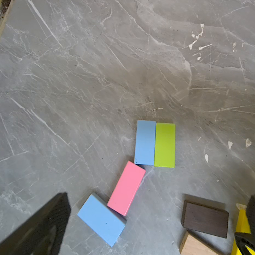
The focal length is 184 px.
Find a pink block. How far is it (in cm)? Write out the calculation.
Position in the image: (126, 187)
Endpoints: (117, 184), (135, 193)
Span in the image = √((135 − 117)² + (193 − 184)²) = 20 px
Actual span ≈ 2.9 cm
Distance from the camera = focal length × actual span / span in the image = 184 × 2.9 / 20 = 26.7 cm
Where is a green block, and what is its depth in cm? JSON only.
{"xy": [165, 144], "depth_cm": 27.2}
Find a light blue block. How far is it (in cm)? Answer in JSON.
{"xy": [102, 219], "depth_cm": 24.1}
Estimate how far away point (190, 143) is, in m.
0.289
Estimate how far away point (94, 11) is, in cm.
35.6
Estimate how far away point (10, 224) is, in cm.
24.9
